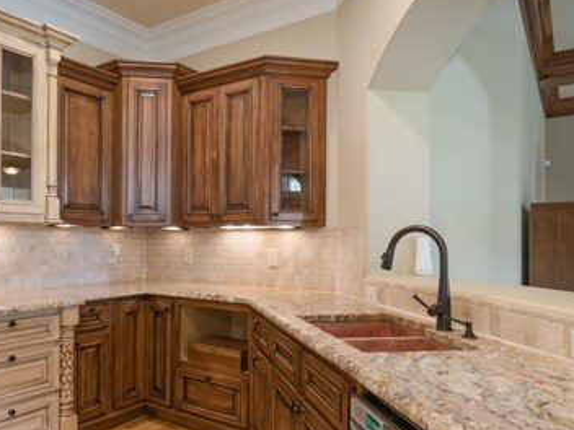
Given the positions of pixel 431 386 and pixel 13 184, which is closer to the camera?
pixel 431 386

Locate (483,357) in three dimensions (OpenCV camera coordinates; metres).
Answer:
(0.56, 0.42, 1.41)

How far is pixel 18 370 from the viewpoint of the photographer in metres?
2.16

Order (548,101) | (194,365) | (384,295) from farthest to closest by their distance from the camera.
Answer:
(548,101)
(194,365)
(384,295)

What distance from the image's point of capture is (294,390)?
1796 millimetres

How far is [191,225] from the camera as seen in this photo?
3250 mm

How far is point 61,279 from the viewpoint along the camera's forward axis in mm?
3039

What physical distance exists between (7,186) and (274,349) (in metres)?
1.76

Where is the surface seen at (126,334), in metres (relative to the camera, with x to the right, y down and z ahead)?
(-1.08, 0.81, 2.88)

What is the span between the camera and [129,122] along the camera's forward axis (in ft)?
10.4

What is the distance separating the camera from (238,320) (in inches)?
128

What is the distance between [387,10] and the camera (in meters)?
2.50

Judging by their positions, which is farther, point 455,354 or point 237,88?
point 237,88

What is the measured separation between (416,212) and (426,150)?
1.19ft

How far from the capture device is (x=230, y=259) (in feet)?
11.3

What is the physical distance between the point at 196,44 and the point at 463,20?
2.09 meters

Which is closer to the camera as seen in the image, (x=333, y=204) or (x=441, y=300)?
(x=441, y=300)

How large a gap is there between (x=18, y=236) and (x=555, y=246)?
396cm

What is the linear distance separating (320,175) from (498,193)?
1.28m

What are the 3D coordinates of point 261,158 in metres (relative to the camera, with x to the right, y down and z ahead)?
(-0.18, -0.36, 2.99)

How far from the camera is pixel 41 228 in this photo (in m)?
2.94

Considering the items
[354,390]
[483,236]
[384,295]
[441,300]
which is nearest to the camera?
[354,390]

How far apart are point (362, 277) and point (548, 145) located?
416 centimetres
